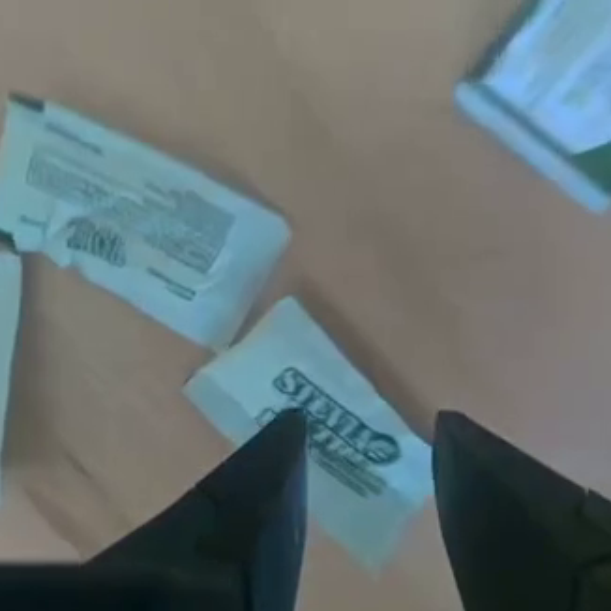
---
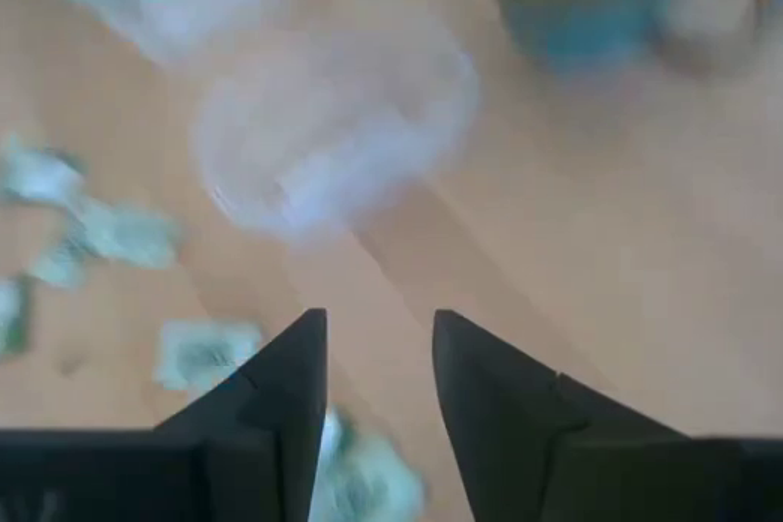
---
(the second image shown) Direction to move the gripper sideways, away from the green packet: right.
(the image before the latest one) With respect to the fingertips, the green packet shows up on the right side of the frame.
